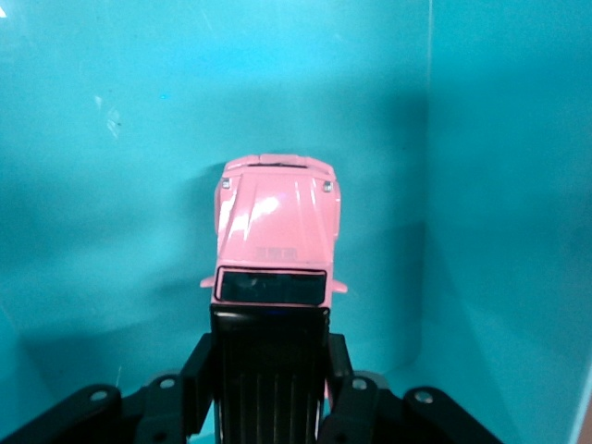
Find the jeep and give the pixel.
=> (276, 268)
